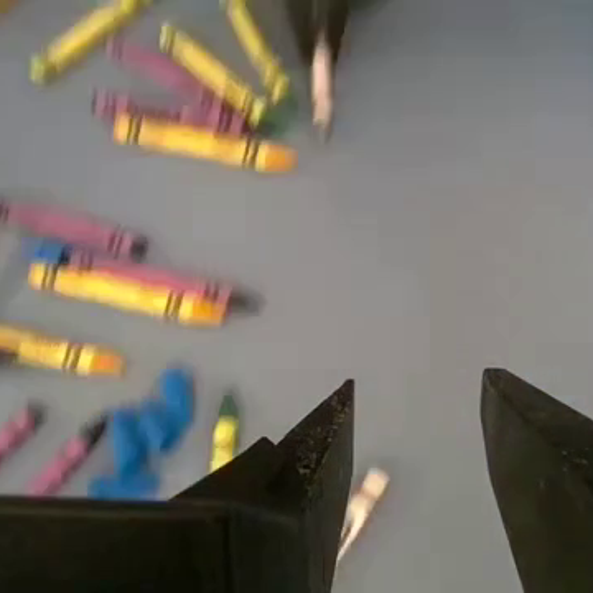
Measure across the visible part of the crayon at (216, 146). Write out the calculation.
True size: about 9.2 cm
Endpoints: (114, 127), (295, 162)
Size in pixels = sqrt((295 - 114)^2 + (162 - 127)^2) = 184 px
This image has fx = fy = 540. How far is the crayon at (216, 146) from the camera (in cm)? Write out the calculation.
Depth = focal length * true size / size in pixels = 540 * 9.2 / 184 = 27.0 cm
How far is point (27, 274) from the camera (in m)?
0.244
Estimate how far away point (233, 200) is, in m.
0.248
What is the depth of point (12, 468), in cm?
21.9
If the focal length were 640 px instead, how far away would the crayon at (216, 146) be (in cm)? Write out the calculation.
Depth = focal length * true size / size in pixels = 640 * 9.2 / 184 = 32.0 cm
